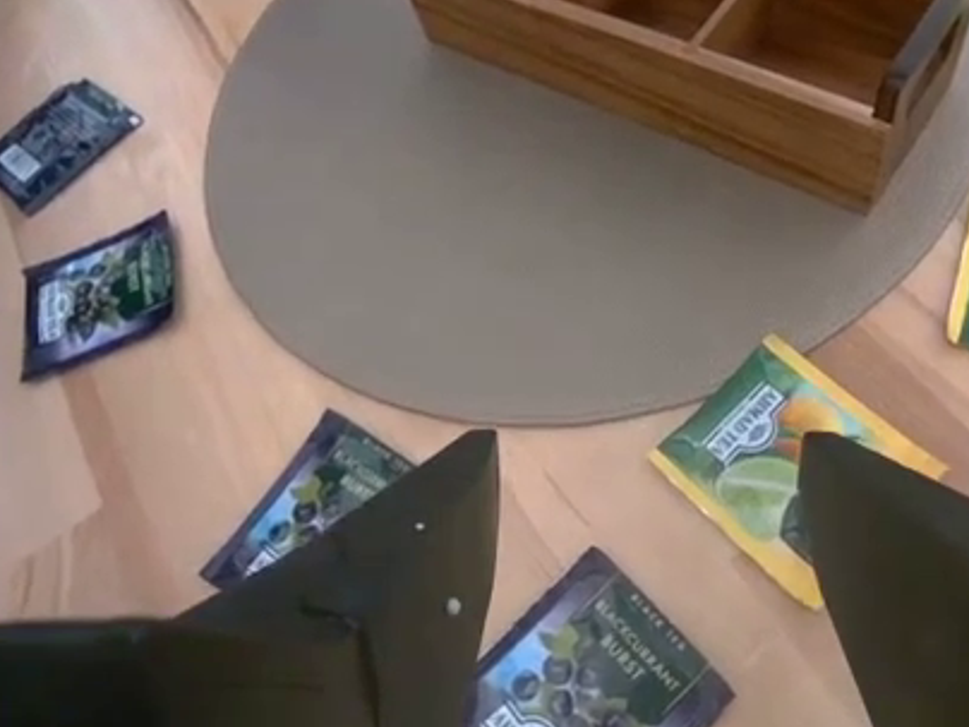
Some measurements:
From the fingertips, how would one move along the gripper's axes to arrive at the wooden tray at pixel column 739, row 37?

Right by 2.1 inches, up by 2.2 inches and forward by 10.0 inches

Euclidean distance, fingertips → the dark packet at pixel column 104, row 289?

13.5 inches

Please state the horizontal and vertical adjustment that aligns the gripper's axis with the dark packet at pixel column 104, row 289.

Left by 9.2 inches and down by 2.0 inches

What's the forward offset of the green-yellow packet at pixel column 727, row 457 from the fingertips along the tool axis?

5.6 inches

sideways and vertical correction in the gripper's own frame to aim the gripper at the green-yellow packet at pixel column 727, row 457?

Right by 1.5 inches and down by 3.2 inches

